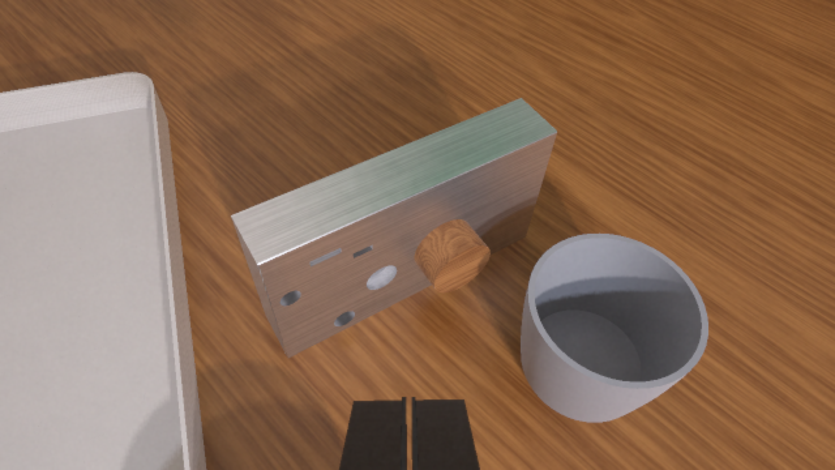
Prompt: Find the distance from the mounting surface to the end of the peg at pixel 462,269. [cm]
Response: 2

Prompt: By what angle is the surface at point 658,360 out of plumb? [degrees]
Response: 9

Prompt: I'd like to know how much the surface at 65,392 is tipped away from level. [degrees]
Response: 0

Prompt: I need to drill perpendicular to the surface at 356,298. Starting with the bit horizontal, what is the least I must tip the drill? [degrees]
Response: 0

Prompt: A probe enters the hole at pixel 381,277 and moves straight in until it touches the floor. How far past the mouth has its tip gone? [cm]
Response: 1

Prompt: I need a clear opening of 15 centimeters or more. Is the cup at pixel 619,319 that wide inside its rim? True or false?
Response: false

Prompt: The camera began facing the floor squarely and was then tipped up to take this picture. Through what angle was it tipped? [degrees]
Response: 37

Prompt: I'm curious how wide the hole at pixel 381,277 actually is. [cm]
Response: 2

